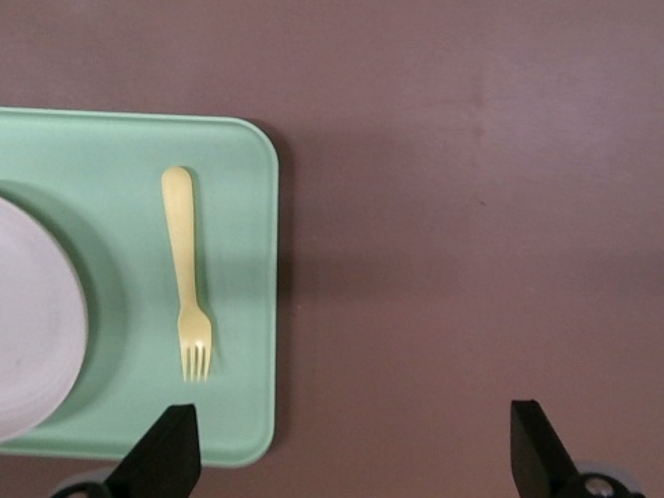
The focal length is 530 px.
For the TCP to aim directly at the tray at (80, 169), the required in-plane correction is 21.1 centimeters to the left and 6.8 centimeters up.
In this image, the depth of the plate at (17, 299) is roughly 39.5 centimeters.
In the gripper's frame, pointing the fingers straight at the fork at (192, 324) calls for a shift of 13.4 centimeters to the left and 4.8 centimeters down.
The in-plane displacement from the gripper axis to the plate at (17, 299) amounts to 26.7 centimeters to the left and 3.0 centimeters down.
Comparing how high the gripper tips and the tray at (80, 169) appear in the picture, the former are lower.
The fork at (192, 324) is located 26.9 centimeters from the end effector's fingertips.
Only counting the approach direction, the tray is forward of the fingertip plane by 22.9 centimeters.
